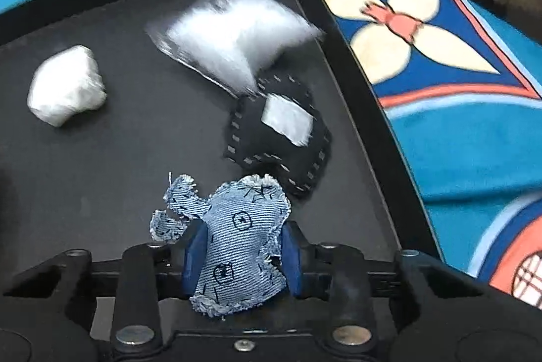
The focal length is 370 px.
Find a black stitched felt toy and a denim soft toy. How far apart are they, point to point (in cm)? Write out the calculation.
Black stitched felt toy: pixel (276, 126), depth ≈ 17.3 cm
Denim soft toy: pixel (246, 213), depth ≈ 13.2 cm
Gap in the image plane ≈ 3.6 cm
Depth gap = 17.3 - 13.2 = 4.1 cm
Distance = √(gap in the image plane² + depth gap²) = √(3.6² + 4.1²) = 5.5 cm
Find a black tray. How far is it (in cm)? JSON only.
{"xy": [86, 184], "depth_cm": 19.5}
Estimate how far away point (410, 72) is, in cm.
21.5
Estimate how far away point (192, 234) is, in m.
0.113
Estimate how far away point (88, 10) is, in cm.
26.9
